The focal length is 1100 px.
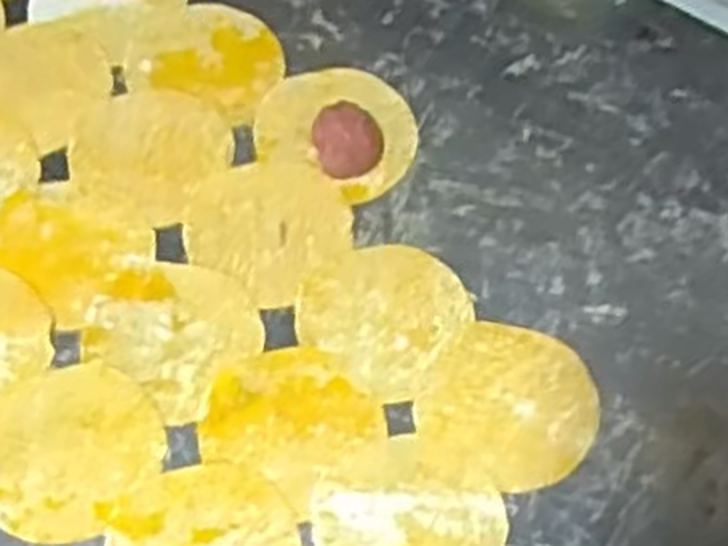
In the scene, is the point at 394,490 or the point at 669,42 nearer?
the point at 394,490

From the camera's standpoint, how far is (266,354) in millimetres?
521

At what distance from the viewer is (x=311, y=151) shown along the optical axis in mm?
571

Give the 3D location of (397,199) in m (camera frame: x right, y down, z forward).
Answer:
(0.017, -0.037, 0.565)

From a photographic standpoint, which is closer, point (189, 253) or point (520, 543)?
point (520, 543)

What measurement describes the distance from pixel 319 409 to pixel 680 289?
0.19m

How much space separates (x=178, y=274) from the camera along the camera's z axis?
53.9cm

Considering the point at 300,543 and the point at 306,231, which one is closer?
the point at 300,543

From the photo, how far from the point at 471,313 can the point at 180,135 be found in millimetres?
178

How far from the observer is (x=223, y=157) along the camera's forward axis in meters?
0.57

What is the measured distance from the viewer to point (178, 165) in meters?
0.57

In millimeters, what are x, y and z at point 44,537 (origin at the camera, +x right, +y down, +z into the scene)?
(-141, 117, 476)

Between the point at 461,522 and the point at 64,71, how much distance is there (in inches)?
12.43

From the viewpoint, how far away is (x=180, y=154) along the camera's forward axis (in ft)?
1.87

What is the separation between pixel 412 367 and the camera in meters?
0.52

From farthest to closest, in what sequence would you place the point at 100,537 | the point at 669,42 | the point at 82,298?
1. the point at 669,42
2. the point at 82,298
3. the point at 100,537

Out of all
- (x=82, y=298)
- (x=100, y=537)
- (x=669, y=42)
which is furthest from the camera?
(x=669, y=42)

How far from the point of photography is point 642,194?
571mm

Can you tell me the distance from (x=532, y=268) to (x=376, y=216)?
0.08 m

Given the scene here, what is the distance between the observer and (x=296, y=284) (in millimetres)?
540

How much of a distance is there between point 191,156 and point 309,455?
17.3cm

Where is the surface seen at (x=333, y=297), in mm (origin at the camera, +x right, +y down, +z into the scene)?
(-15, 12, 538)

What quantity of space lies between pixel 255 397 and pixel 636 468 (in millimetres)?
178
